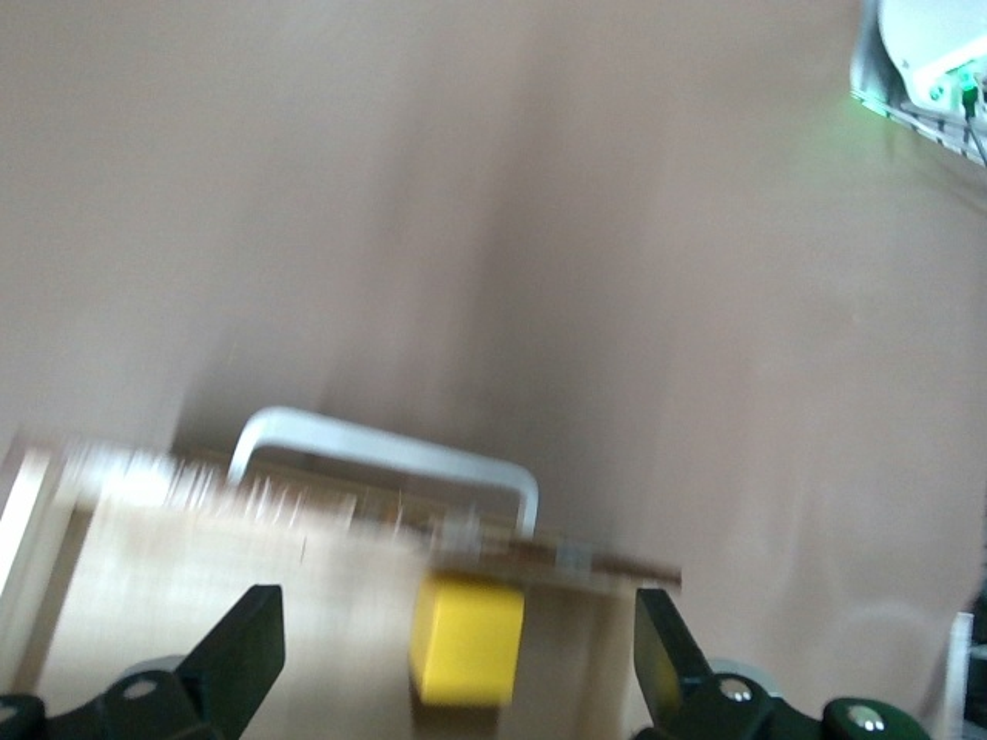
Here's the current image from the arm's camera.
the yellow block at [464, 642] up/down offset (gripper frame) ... down: 115 millimetres
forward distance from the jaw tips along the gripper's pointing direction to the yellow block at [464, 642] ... 186 millimetres
